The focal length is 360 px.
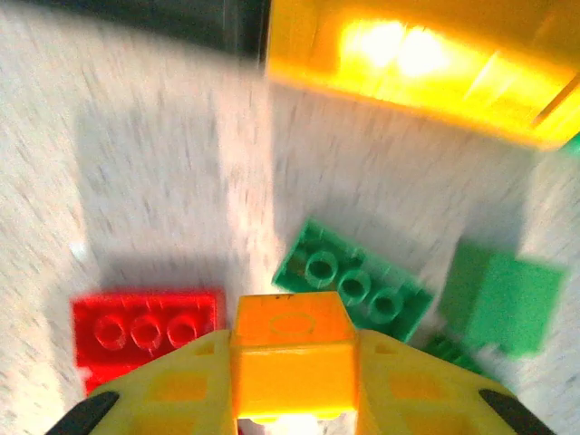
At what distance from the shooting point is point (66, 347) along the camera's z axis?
0.178 m

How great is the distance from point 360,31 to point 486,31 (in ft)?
0.178

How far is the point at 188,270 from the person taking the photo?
0.571 feet

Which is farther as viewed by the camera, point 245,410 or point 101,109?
point 101,109

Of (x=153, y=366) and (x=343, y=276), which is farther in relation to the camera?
(x=343, y=276)

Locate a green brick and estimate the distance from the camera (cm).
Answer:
(353, 285), 15.4 cm

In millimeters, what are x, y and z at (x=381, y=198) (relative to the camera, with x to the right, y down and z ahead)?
(43, -11, 170)

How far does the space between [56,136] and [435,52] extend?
6.69 inches

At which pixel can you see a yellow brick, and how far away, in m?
[292,362], 0.085 m

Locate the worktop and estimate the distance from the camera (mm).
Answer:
(163, 181), 170 mm

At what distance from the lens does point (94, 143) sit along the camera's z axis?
169 millimetres

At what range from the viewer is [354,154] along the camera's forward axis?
168mm

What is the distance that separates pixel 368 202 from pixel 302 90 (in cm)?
6.1

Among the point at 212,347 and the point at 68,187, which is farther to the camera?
the point at 68,187

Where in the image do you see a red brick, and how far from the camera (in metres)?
(145, 331), 0.156 metres

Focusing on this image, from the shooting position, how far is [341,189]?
0.557 feet

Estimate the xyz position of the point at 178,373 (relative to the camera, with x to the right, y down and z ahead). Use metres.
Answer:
(-0.022, 0.030, 0.070)

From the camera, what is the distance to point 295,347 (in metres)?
0.086

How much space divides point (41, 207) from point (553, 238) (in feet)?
0.821

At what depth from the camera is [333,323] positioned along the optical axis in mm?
95

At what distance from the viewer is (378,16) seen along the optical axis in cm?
11.6
